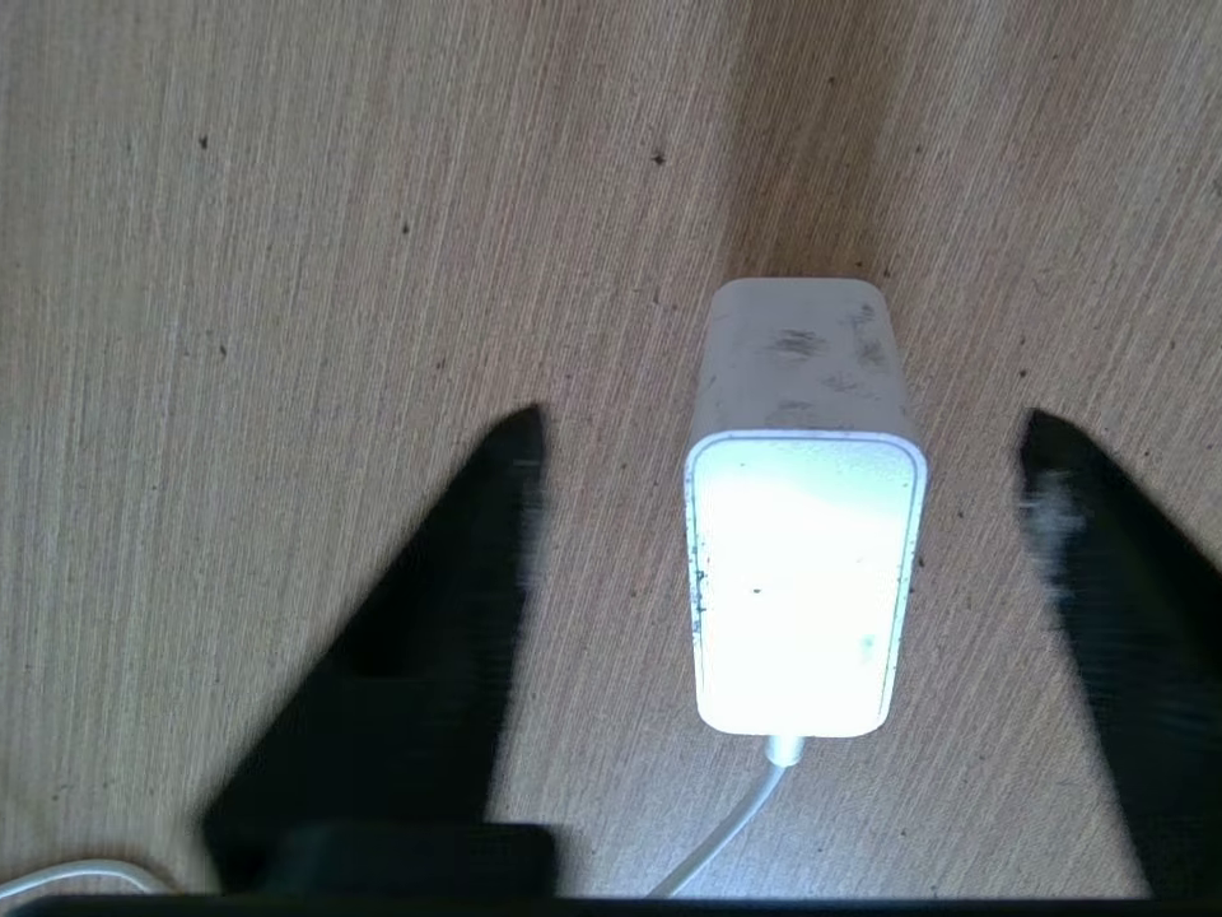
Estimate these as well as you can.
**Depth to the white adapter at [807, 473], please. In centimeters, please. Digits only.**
9.7

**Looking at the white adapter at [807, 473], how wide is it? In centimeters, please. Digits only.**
2.8

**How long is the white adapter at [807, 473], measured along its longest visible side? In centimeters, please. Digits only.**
6.8

